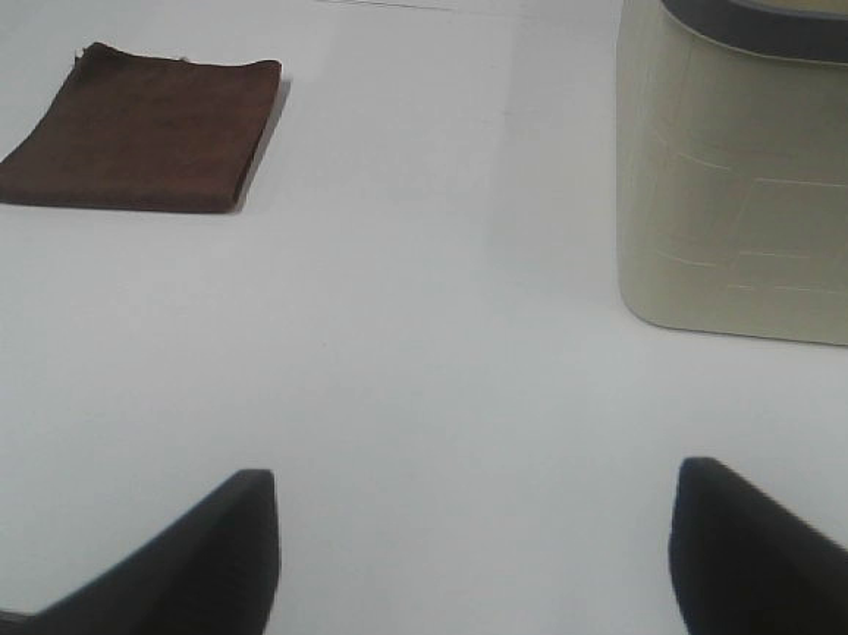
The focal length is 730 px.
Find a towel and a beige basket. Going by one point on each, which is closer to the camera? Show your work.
Towel: at (144, 129), depth ~ 55.4 cm
Beige basket: at (778, 191), depth ~ 35.3 cm
Depths: 35.3 < 55.4
Answer: beige basket
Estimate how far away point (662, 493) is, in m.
0.388
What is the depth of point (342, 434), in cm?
40.3
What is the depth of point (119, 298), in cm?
45.9
